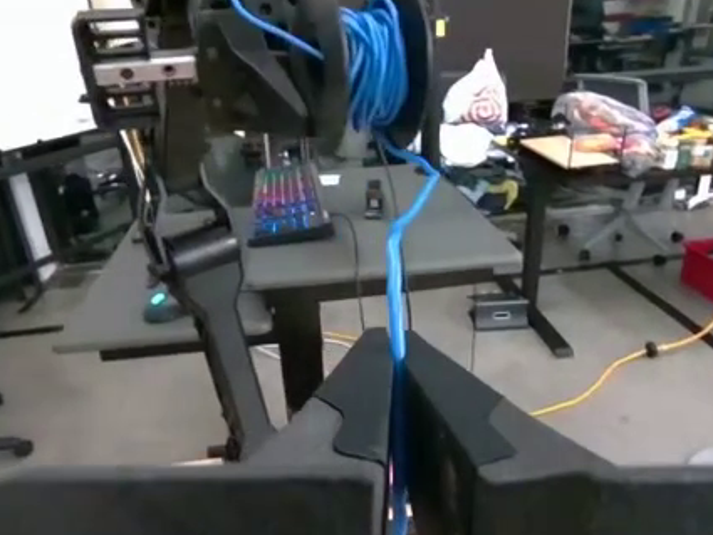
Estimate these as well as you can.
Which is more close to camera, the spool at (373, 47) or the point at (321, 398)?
point at (321, 398)
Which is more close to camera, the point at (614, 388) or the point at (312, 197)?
point at (312, 197)
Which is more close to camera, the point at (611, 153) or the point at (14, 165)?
point at (611, 153)
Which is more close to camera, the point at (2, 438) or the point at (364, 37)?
point at (364, 37)
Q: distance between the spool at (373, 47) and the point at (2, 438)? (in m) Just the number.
2.22
